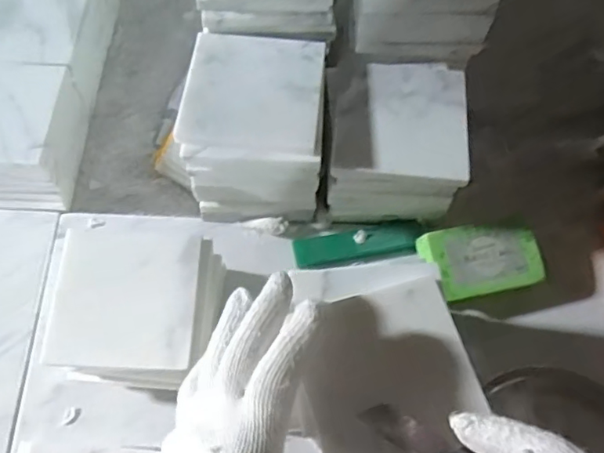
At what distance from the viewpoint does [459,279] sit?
1.528ft

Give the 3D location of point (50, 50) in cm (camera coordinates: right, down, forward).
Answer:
(-22.2, -15.5, 48.9)

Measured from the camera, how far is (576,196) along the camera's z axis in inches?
21.59

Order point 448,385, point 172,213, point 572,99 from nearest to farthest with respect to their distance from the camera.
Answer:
point 448,385 < point 172,213 < point 572,99

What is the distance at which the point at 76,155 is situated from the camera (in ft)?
1.734

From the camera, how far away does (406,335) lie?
0.348m

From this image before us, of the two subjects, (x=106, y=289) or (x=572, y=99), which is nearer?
(x=106, y=289)

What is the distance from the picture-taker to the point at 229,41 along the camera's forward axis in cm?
43.2

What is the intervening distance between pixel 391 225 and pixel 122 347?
25.5 cm

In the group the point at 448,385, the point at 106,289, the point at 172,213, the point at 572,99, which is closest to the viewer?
the point at 448,385

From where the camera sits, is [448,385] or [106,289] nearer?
[448,385]

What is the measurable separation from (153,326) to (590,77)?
0.525 m

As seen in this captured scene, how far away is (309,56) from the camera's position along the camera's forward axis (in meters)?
0.431

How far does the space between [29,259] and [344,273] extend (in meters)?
0.289

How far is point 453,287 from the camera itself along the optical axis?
0.463m

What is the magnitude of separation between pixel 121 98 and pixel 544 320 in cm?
45.6

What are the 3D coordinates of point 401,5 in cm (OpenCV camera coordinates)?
(7.2, -16.1, 41.5)

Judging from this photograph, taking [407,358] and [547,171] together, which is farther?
[547,171]

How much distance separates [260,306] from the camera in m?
0.317

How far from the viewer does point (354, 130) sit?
0.427 meters

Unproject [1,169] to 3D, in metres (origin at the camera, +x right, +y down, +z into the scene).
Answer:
(-0.246, -0.046, 0.452)

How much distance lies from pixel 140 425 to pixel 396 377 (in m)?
0.213

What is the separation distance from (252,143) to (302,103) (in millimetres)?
47
